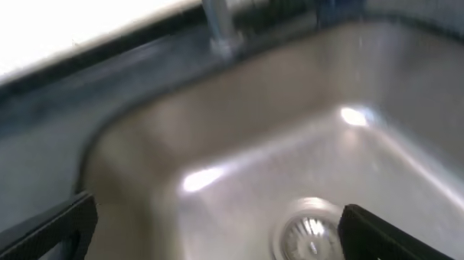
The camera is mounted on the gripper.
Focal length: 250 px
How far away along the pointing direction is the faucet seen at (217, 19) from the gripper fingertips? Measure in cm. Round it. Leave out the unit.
29
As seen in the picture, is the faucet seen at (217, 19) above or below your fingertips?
above
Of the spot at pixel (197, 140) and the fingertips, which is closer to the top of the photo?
the spot at pixel (197, 140)
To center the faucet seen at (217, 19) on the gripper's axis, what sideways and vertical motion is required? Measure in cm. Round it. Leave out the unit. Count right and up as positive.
-1, 4
